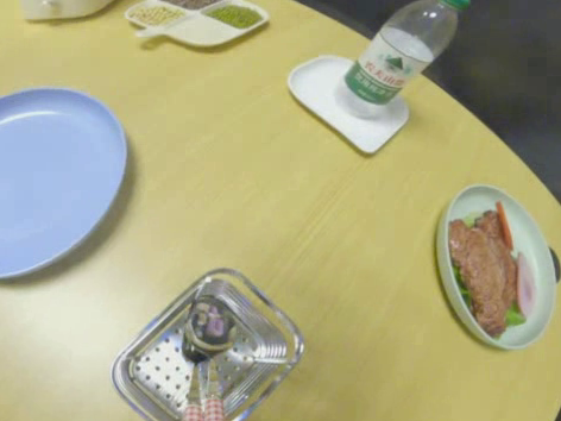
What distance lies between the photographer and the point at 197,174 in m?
0.370

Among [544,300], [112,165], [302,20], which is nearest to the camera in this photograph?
[112,165]

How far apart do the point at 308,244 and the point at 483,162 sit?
31.6 centimetres

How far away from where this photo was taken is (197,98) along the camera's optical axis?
41.4 centimetres

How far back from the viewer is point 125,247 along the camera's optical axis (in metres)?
0.317

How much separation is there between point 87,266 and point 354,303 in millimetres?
244

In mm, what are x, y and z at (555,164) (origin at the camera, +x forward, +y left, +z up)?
(569, -484, 134)

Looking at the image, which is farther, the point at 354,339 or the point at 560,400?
the point at 560,400

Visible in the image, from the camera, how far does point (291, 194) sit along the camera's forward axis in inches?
15.17

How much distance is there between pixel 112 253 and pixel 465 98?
625 mm

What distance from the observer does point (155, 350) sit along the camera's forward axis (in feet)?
0.873

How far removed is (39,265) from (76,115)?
17.8 centimetres

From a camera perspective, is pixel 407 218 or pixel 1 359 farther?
pixel 407 218

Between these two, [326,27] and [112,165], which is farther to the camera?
[326,27]

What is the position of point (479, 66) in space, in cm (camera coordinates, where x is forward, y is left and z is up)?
(55.1, -32.6, 30.3)

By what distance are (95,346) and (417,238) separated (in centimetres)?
33.7

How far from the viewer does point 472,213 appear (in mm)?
426

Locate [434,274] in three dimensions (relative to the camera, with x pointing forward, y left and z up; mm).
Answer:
(387, -164, -69)

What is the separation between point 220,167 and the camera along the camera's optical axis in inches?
14.94

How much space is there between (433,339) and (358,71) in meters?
0.333

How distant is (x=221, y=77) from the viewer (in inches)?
17.22

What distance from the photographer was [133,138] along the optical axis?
0.372 metres

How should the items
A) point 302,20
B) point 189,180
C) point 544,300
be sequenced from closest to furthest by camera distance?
1. point 189,180
2. point 544,300
3. point 302,20
